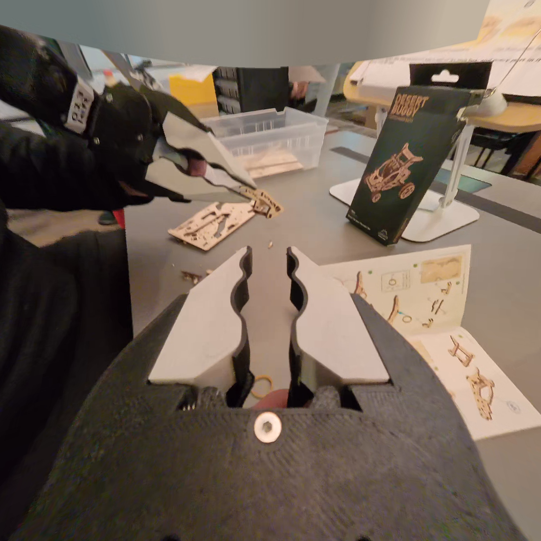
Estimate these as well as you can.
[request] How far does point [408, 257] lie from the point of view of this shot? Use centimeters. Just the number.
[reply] 21.0
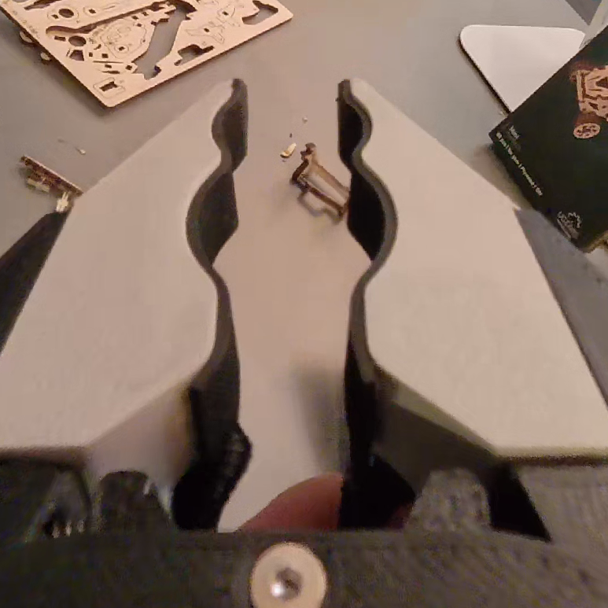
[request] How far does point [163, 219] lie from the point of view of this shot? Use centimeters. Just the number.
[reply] 9.1
